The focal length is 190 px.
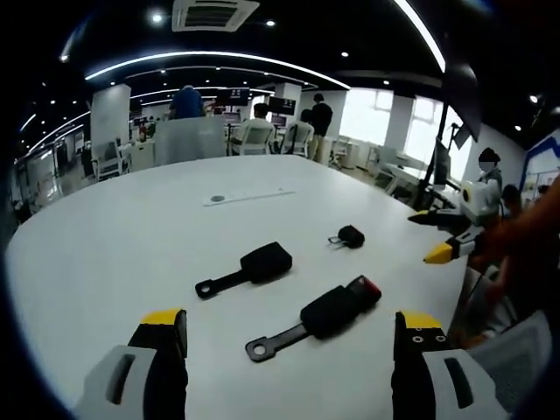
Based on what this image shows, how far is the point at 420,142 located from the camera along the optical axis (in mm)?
3309

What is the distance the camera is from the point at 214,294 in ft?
0.784

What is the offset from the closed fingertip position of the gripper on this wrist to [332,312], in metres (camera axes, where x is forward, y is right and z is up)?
(0.093, 0.051, -0.052)

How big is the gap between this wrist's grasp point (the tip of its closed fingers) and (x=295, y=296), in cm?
15.1

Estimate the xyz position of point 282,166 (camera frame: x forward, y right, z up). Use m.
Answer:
(0.873, -0.030, 0.279)

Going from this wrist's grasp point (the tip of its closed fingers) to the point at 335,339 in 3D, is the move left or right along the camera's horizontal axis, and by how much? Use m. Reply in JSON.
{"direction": "right", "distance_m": 0.058}

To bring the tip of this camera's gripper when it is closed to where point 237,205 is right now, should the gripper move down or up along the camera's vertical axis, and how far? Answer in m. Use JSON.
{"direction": "up", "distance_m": 0.108}

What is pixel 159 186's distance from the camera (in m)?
0.535

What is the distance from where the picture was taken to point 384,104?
3.736m

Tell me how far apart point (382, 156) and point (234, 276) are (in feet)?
8.853

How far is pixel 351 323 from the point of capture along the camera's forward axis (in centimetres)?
22.4

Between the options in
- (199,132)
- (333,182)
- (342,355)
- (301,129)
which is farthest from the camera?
(301,129)

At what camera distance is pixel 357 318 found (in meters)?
0.230

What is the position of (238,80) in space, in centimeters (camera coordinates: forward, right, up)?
(480.3, -171.9, 491.6)

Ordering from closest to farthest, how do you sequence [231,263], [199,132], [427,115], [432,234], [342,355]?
[342,355] < [231,263] < [432,234] < [199,132] < [427,115]

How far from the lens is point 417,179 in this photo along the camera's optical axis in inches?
65.23

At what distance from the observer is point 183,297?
222 millimetres

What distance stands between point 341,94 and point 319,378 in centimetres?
644.6

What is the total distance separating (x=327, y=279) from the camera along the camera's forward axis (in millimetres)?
295

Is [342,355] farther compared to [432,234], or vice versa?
[432,234]

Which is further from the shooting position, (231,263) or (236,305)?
(231,263)

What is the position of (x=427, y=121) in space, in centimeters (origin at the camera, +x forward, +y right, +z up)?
(300.2, 334.1, 247.4)

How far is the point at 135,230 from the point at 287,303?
14.60 inches

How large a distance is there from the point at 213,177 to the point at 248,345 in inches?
24.20

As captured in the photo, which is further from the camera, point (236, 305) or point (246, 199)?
point (246, 199)

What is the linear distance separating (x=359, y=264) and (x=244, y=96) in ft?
13.163

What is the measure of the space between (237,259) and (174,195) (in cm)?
35.0
